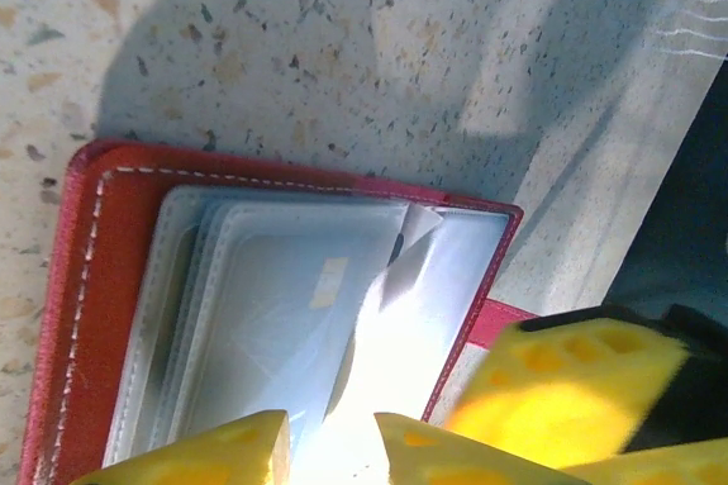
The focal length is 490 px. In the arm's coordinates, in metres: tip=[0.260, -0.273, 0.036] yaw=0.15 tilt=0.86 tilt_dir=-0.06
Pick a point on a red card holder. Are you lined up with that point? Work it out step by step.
Red card holder: pixel (118, 181)
Going straight down, the gripper lands at: (271, 391)
Gap right in the image ≈ -0.017 m
Gap up in the image ≈ 0.053 m
Image right, in the arm's axes = (cos(yaw), sin(yaw)) = (cos(0.15), sin(0.15)) = (0.989, 0.149)
Image up, in the arm's axes = (-sin(yaw), cos(yaw)) = (-0.149, 0.989)
Move = gap right × image right + gap up × image up = -0.017 × (0.989, 0.149) + 0.053 × (-0.149, 0.989) = (-0.025, 0.050) m
New position = tip + move = (0.260, -0.273) + (-0.025, 0.050) = (0.235, -0.223) m
Distance to move = √((-0.025)² + 0.050²) = 0.056 m
Lined up (within 0.02 m)? 0.056 ≥ 0.02, so no
